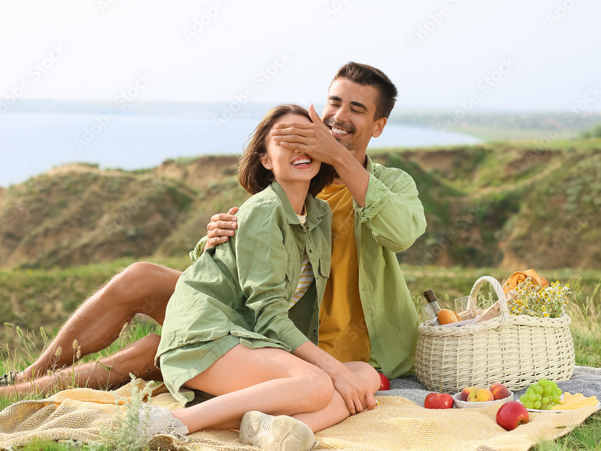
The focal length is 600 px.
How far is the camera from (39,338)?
16.4 meters

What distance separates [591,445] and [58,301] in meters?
18.9

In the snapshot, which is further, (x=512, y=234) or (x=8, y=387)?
(x=512, y=234)

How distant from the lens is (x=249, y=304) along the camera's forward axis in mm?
2866

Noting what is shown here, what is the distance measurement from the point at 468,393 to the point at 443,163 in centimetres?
2803

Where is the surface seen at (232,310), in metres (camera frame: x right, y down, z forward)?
(-0.33, 0.42, 2.94)

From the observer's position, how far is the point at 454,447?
8.66 ft

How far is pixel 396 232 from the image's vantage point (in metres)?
3.31

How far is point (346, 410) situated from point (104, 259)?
25739 mm

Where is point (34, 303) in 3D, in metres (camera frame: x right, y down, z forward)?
(-8.41, 2.47, 18.73)

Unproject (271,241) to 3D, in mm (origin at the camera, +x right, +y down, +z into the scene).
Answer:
(-141, 79, 2901)

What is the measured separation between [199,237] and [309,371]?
77.0ft

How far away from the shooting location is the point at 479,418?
2989 mm

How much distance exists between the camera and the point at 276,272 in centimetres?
287

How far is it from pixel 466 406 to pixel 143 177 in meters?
28.8

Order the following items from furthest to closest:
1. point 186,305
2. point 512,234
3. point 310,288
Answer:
point 512,234
point 310,288
point 186,305

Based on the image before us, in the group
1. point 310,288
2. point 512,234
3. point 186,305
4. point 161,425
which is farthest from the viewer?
point 512,234

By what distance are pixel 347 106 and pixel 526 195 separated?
25696mm

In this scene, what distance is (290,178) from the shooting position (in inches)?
124

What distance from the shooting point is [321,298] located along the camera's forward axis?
3.33 meters

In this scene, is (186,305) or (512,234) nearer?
(186,305)

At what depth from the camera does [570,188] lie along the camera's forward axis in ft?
89.9
